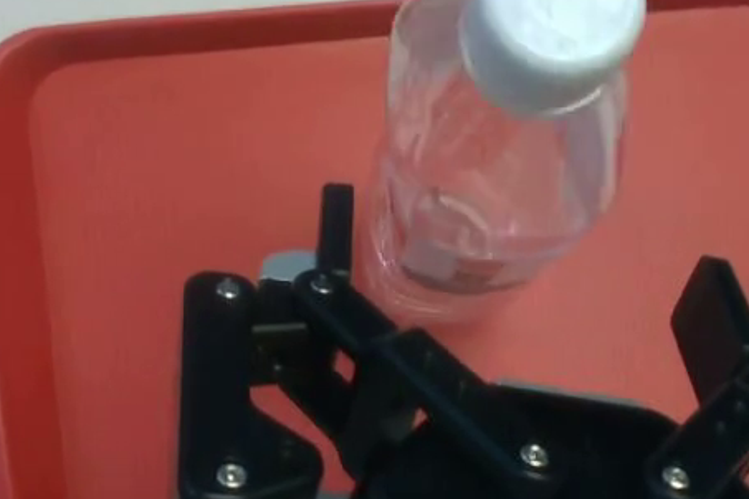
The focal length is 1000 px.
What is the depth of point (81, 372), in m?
0.397
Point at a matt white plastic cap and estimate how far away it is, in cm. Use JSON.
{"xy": [553, 32], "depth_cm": 20.0}
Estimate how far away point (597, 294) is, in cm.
41.9
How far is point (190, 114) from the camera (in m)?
0.412
